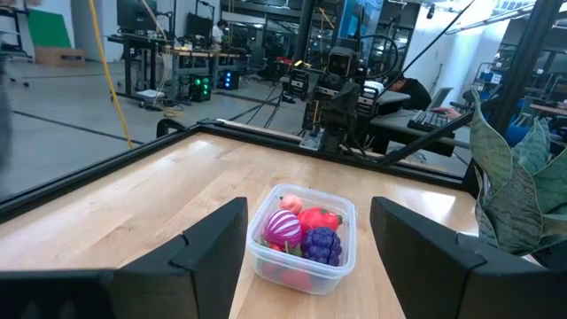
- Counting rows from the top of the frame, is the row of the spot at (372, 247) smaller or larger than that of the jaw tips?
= larger
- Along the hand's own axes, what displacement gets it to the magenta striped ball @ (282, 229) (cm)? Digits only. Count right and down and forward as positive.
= -1.5, 14.0, 20.4
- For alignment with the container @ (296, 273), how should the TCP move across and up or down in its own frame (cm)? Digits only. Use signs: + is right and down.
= 0.1, 15.8
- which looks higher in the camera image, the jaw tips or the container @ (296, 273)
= the jaw tips
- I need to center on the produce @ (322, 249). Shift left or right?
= right
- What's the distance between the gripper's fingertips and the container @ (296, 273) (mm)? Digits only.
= 216
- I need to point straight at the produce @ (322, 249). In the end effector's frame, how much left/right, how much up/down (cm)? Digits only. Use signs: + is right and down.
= 3.2, 15.7
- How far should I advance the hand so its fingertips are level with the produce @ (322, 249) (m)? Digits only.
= 0.187
